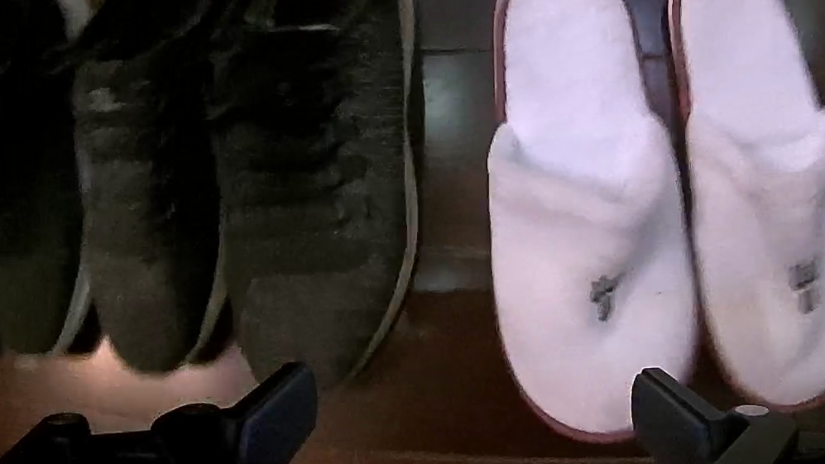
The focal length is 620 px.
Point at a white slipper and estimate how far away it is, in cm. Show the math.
Location: (587, 229)
Edge pixels: (490, 210), (679, 190)
Size in pixels = sqrt((679 - 490)^2 + (210 - 190)^2) = 190 px
True size: about 10.2 cm
Distance from the camera = focal length * true size / size in pixels = 620 * 10.2 / 190 = 33.3 cm
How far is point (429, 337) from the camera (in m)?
0.355
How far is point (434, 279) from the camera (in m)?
0.357
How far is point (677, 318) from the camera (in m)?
0.321
